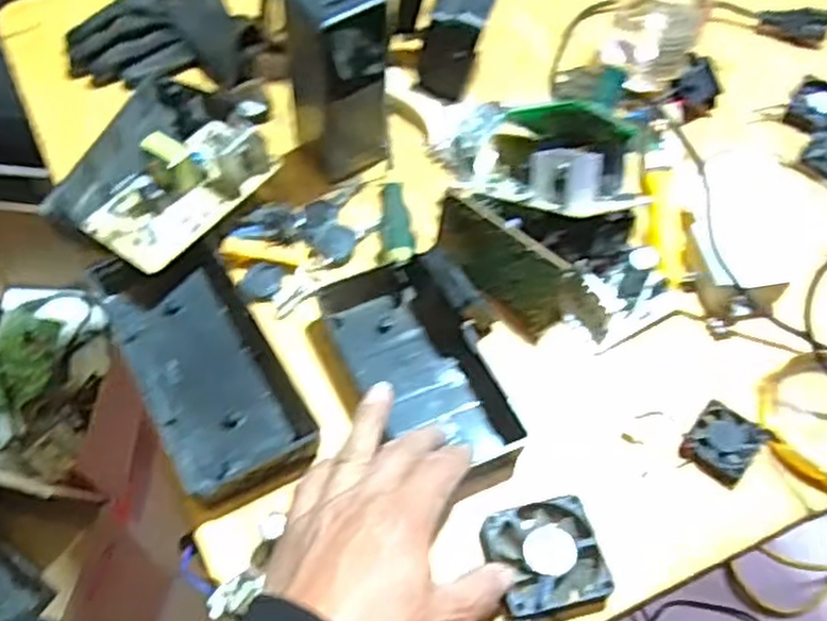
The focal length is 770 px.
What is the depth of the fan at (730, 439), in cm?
46.9
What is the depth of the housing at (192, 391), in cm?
48.1
